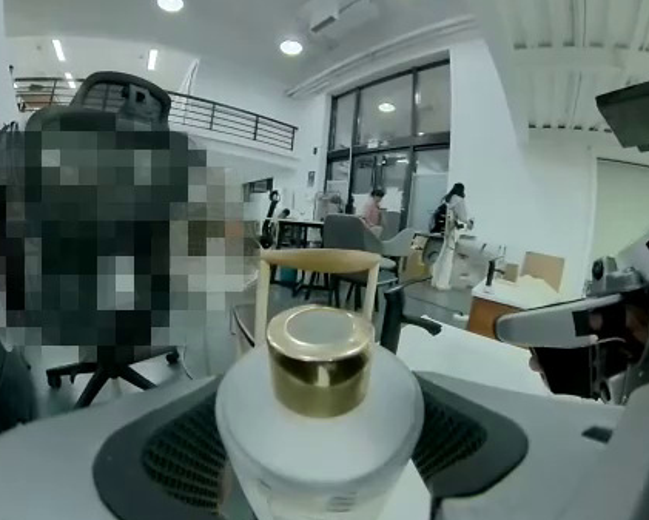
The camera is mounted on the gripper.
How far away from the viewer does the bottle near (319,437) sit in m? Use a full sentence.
From the viewpoint of this photo, the bottle near (319,437) is 0.05m away.
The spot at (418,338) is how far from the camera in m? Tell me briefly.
The depth of the spot at (418,338) is 0.61m.
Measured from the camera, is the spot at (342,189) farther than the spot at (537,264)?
yes
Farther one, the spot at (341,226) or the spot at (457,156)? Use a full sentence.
Of the pair the spot at (341,226) and the spot at (457,156), the one farther out is the spot at (457,156).
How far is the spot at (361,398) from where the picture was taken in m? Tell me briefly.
The spot at (361,398) sits 0.06m from the camera.
